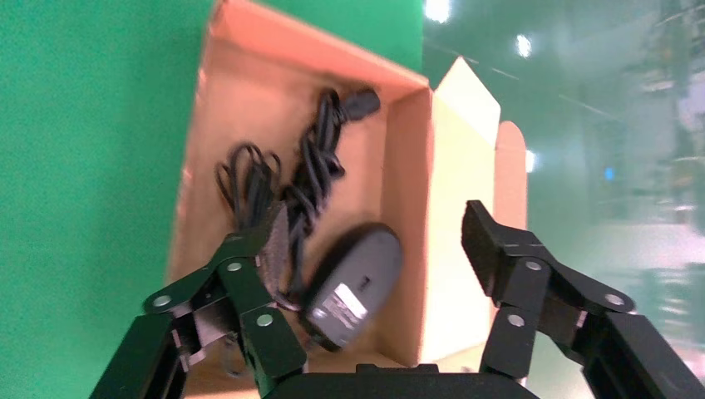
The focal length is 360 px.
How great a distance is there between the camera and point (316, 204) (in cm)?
27.8

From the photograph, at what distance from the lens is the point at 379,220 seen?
13.10 inches

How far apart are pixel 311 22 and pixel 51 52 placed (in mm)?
183

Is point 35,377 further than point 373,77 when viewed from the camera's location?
No

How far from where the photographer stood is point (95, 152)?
21.5 cm

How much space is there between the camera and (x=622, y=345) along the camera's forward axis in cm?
8.4

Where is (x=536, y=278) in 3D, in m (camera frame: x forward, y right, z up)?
(0.104, 0.052, -0.022)

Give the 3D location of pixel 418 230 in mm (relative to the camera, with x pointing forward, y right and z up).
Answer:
(302, 53, -23)

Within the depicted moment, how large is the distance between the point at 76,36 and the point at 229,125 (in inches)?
3.86

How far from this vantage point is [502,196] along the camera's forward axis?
0.441m

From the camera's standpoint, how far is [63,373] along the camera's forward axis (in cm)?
20.1

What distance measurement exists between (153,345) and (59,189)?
6.98 inches

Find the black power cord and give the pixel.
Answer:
(308, 179)

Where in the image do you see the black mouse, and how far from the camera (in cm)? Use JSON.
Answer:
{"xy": [354, 282], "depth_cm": 27.5}

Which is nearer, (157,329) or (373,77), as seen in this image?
(157,329)

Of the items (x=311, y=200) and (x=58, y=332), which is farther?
(x=311, y=200)

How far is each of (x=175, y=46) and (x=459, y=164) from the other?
28.6 cm

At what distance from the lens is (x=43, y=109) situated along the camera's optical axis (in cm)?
20.3

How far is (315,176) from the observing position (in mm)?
276
